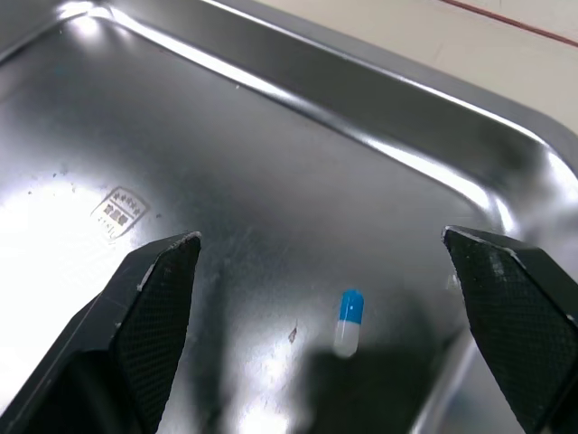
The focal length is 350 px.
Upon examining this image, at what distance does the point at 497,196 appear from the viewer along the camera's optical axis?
0.411ft

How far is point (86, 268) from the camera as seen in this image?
0.416 ft

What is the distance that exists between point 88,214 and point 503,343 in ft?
0.471

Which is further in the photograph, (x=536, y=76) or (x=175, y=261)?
(x=536, y=76)

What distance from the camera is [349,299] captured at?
0.381 ft

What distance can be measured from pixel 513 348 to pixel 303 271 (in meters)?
0.066

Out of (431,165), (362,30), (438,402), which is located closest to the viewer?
(438,402)

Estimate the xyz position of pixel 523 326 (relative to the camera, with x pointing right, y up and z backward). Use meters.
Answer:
(0.045, -0.021, -0.067)

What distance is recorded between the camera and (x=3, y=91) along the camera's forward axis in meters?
0.181

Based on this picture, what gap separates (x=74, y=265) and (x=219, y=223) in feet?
0.180

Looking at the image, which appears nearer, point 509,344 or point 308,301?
point 509,344

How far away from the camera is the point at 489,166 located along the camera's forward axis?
0.127 meters

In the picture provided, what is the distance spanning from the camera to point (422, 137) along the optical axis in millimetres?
138

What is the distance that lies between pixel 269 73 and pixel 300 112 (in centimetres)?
2.5

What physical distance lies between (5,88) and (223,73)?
0.381 feet

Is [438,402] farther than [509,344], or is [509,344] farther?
[438,402]

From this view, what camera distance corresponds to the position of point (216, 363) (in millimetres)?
109

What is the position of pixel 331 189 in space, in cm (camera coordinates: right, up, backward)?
(1.7, 1.1, -13.9)

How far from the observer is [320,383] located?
4.12 inches

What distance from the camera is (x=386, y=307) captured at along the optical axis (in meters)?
0.114

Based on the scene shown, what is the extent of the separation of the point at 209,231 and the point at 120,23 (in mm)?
153

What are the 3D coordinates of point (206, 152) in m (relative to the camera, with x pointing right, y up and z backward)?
(-0.036, 0.028, -0.151)

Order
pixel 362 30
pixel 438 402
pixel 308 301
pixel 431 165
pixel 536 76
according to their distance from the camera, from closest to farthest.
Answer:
pixel 438 402 → pixel 308 301 → pixel 431 165 → pixel 536 76 → pixel 362 30
